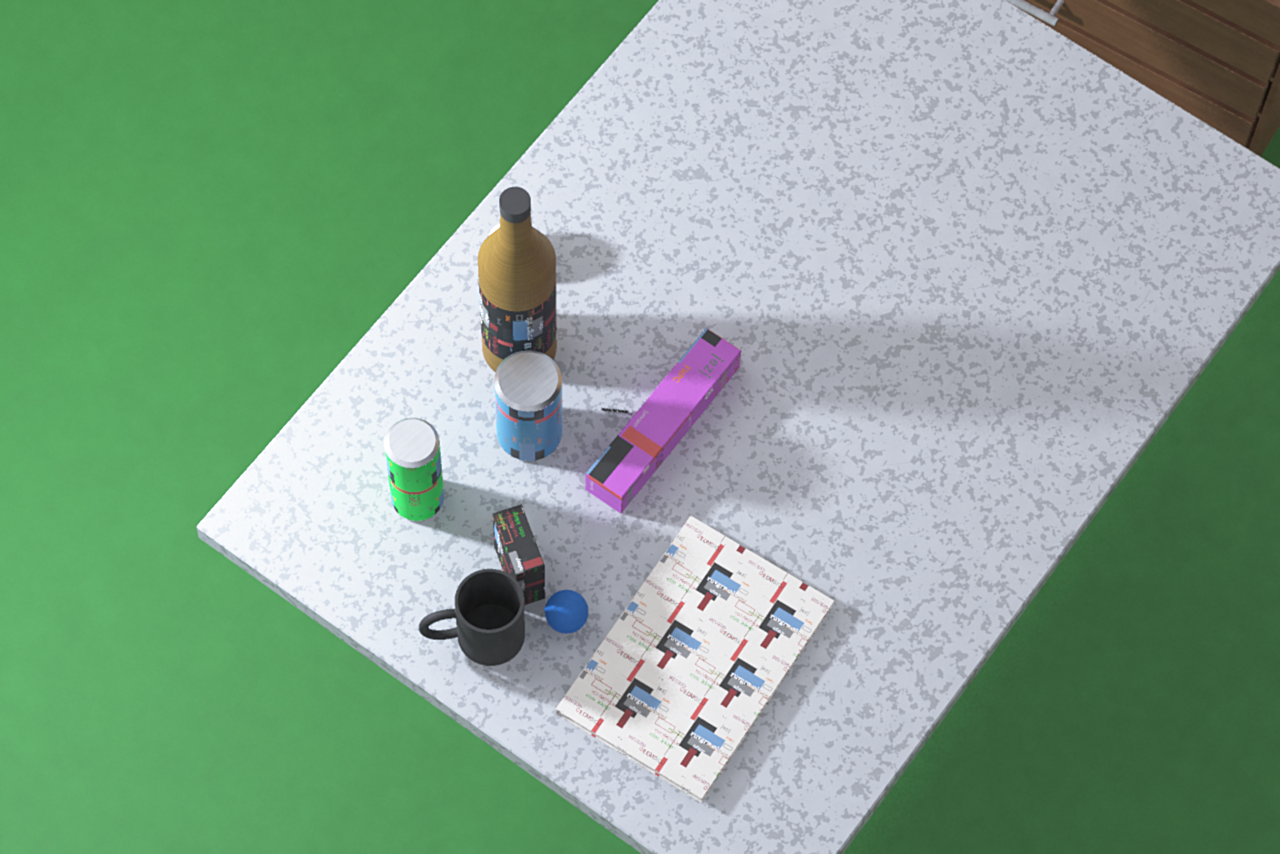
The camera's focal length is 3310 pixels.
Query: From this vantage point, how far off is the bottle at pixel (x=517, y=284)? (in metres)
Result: 3.17
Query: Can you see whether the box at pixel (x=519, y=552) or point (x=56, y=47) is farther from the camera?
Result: point (x=56, y=47)
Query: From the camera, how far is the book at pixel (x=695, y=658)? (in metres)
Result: 3.20
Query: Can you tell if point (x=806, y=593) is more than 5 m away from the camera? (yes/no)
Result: No.
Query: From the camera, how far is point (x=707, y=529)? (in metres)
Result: 3.26
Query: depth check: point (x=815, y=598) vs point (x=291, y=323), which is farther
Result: point (x=291, y=323)
